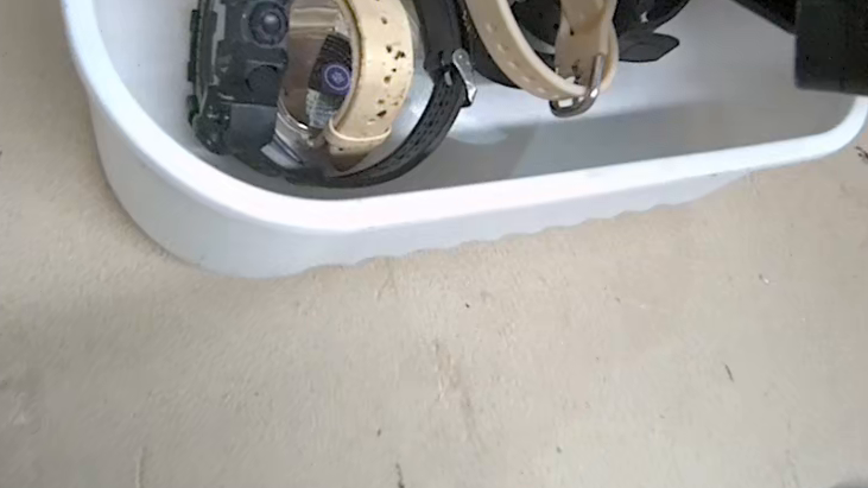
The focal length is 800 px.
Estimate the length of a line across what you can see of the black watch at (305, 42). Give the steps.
True size: about 7.3 cm
Opposite edges: (190, 39), (461, 47)
Size in pixels = sqrt((461 - 190)^2 + (47 - 39)^2) = 271 px
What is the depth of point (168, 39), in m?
0.23
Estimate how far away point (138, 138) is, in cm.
14.4
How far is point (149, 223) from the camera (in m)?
0.19
